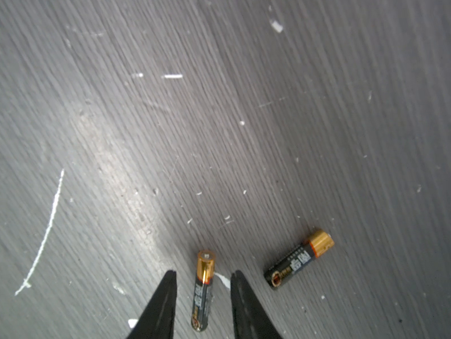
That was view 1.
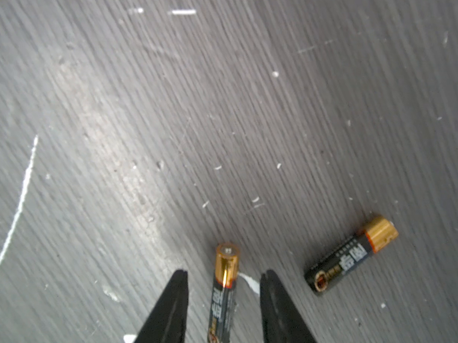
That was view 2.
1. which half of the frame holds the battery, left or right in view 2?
Right
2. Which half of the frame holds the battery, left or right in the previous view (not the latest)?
Right
